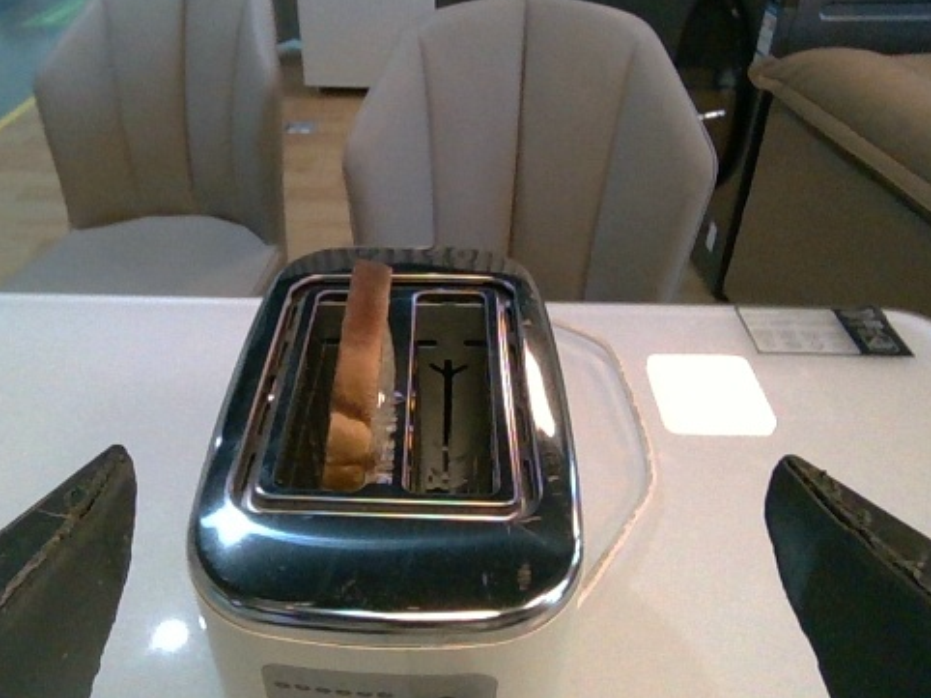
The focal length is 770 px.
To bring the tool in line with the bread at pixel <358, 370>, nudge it left.
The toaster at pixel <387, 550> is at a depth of 28 centimeters.
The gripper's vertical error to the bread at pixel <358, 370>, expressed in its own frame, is 12 centimeters down.
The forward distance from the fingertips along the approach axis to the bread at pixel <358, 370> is 19 centimeters.
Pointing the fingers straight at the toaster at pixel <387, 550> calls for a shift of 1 centimeter to the left and 15 centimeters down.
